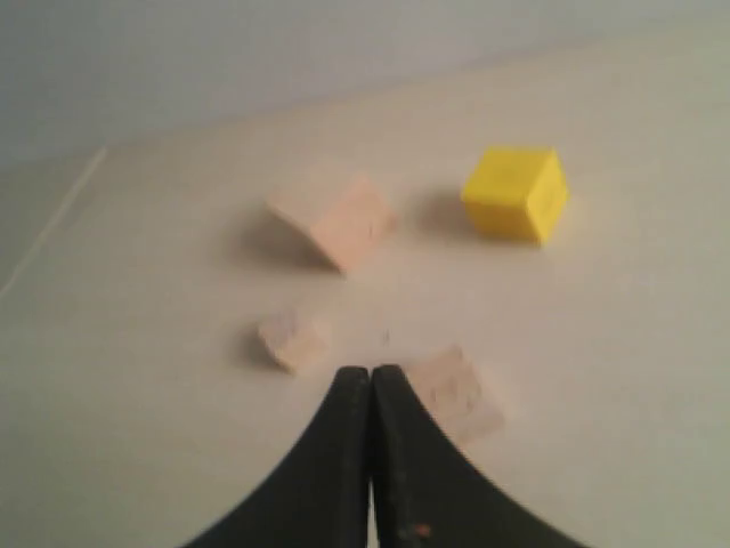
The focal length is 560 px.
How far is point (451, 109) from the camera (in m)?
0.689
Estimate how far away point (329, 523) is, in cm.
6.5
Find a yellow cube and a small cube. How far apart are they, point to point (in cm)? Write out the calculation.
Yellow cube: at (516, 193), depth ≈ 46.2 cm
Small cube: at (445, 381), depth ≈ 38.8 cm
Offset in the image plane ≈ 15.4 cm
Depth offset = 46.2 - 38.8 = 7.4 cm
Straight-line distance = √(offset in the image plane² + depth offset²) = √(15.4² + 7.4²) = 17.1 cm
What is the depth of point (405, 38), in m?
0.664
